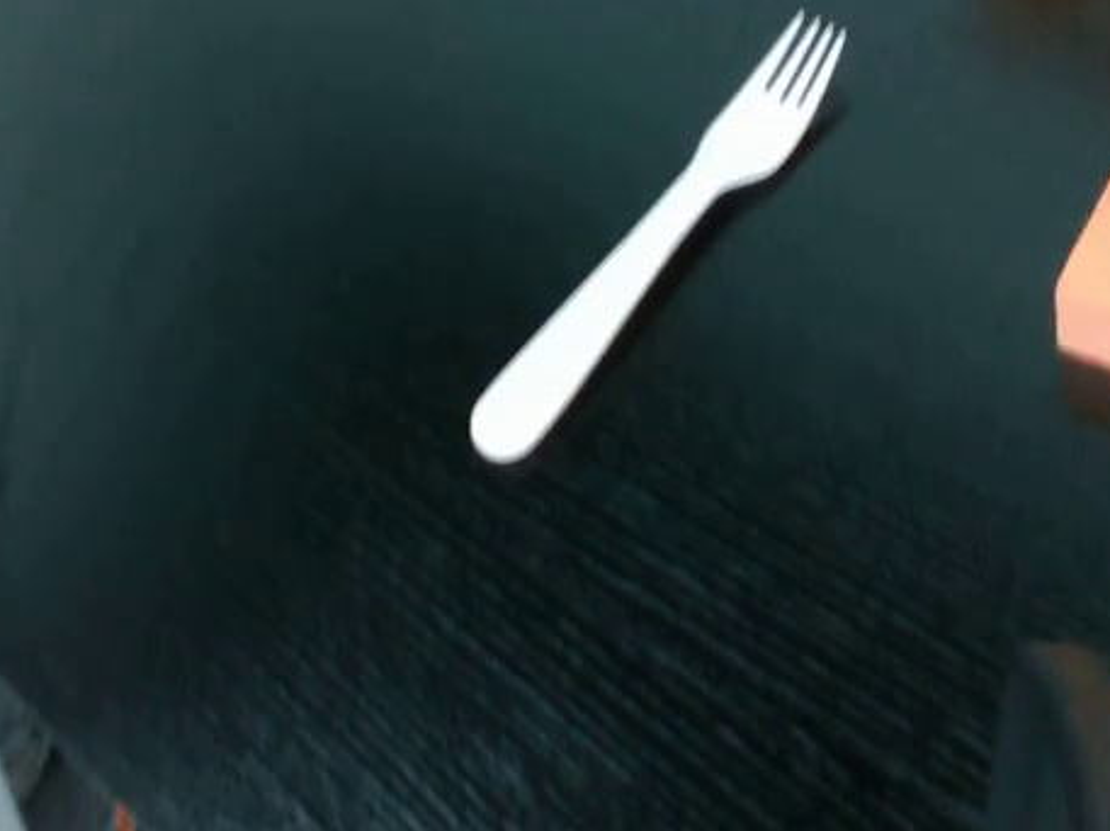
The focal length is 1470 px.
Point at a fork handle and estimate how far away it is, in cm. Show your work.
Position in the image: (542, 375)
Edges: (481, 453), (708, 180)
Size in the image = √((708 − 481)² + (453 − 180)²) = 355 px
Actual size ≈ 10.7 cm
Distance = focal length × actual size ÷ size in the image = 1470 × 10.7 ÷ 355 = 44.3 cm
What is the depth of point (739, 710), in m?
0.391
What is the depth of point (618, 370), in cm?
43.8
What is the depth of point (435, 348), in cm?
46.3
